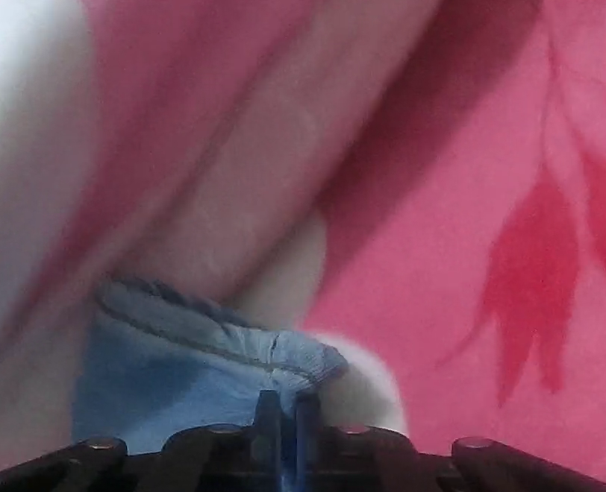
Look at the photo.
[request] I'm trying to figure out if the point at 104,47 or the point at 506,29 is closer to the camera. Which?
[A] the point at 104,47
[B] the point at 506,29
[reply] [A]
[request] In the actual world, the point at 104,47 is how far from the point at 189,0?
[A] 1.6 centimeters
[B] 6.5 centimeters
[C] 0.8 centimeters
[D] 3.3 centimeters
[reply] [D]
[request] From where the camera is, is the point at 166,239 the more distant one compared to the point at 405,403?
[A] No
[B] Yes
[reply] [B]
[request] need distance the point at 236,364 to the point at 494,452
[A] 4.0 centimeters
[B] 14.7 centimeters
[C] 9.5 centimeters
[D] 6.1 centimeters
[reply] [C]
[request] Say the depth of the point at 494,452.
[A] 8.6 centimeters
[B] 2.6 centimeters
[C] 4.7 centimeters
[D] 15.8 centimeters
[reply] [A]
[request] Give me the range from the camera to the point at 236,364.
[A] 16.5 centimeters
[B] 9.2 centimeters
[reply] [A]
